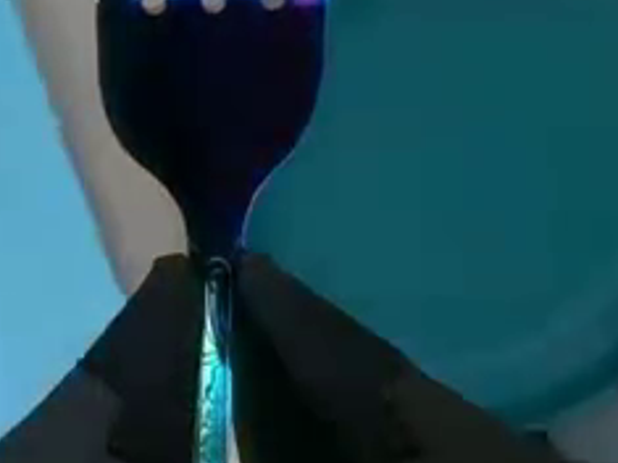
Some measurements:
Of the spot at <503, 322> and the spot at <119, 232>, the camera is farther from the spot at <503, 322>.
The distance between the lens and the spot at <516, 67> is thirty-three centimetres.
Seen from the camera, the spot at <453, 298> lies at a depth of thirty-six centimetres.
The image puts the spot at <22, 182> at a depth of twenty-eight centimetres.
